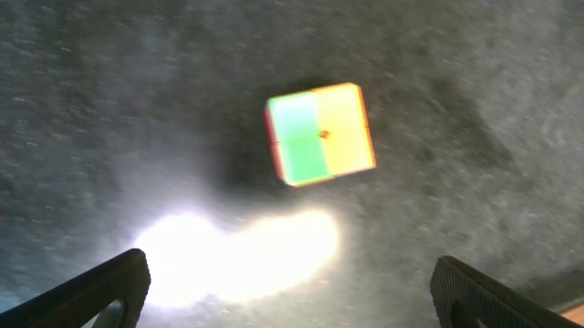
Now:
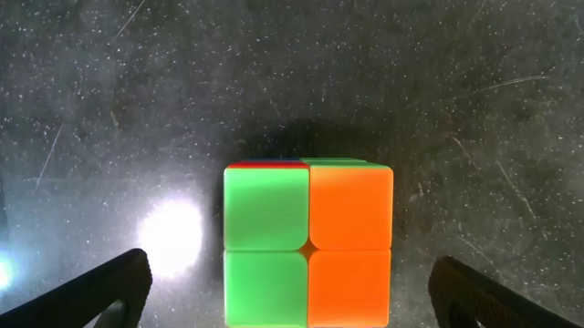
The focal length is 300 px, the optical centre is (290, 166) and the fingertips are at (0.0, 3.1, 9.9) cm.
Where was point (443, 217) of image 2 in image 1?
[392, 122]
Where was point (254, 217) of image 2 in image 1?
[289, 121]
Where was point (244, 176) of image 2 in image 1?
[280, 100]
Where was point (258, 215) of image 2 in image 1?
[291, 120]
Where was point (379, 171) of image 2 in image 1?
[348, 85]
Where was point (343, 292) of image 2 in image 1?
[345, 152]
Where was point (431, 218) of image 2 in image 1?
[386, 124]
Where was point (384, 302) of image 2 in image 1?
[367, 152]
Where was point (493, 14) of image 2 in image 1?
out of view
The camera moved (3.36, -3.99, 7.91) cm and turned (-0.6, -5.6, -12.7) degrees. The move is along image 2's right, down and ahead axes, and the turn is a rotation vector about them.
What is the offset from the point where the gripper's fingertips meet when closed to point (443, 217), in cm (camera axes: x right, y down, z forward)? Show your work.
Same point in image 1: (392, 122)
Lens distortion: small
Corrected for the turn = (392, 122) rotated by (0.6, 5.6, 12.7) degrees = (434, 145)
Parallax in y = 145 − 217 = -72 px
Pixels from centre = 145 − 166 = -21 px
Depth = (focal length × move down − pixels from centre × move ahead) / parallax = (300 × (-3.99) − (-21) × 7.91) / (-72) = (-1197 − (-166.11)) / (-72) = -1030.89 / (-72) = 14.3 cm
Right of the camera = (x − centre x) × depth / focal length = (443 − 290) × 14.3 / 300 = 7.3 cm
Down from the camera = (y − centre y) × depth / focal length = (217 − 166) × 14.3 / 300 = 2.4 cm
From the fingertips = (right, down, depth) − fingertips = (7.3, 2.4, 14.3) − (0.0, 3.1, 9.9) = (7.3, -0.7, 4.4) cm
Would closing now pinch that exact spot? no
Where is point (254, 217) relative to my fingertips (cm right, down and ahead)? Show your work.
Same point in image 1: (289, 121)
Lens distortion: small
Corrected for the turn = (289, 121) rotated by (0.6, 5.6, 12.7) degrees = (329, 122)
Parallax in y = 122 − 217 = -95 px
Pixels from centre = 122 − 166 = -44 px
Depth = (focal length × move down − pixels from centre × move ahead) / parallax = (300 × (-3.99) − (-44) × 7.91) / (-95) = (-1197 − (-348.04)) / (-95) = -848.96 / (-95) = 8.9 cm
Right of the camera = (x − centre x) × depth / focal length = (254 − 290) × 8.9 / 300 = -1.1 cm
Down from the camera = (y − centre y) × depth / focal length = (217 − 166) × 8.9 / 300 = 1.5 cm
From the fingertips = (right, down, depth) − fingertips = (-1.1, 1.5, 8.9) − (0.0, 3.1, 9.9) = (-1.1, -1.6, -1.0) cm
Would closing now pinch that exact spot? maybe
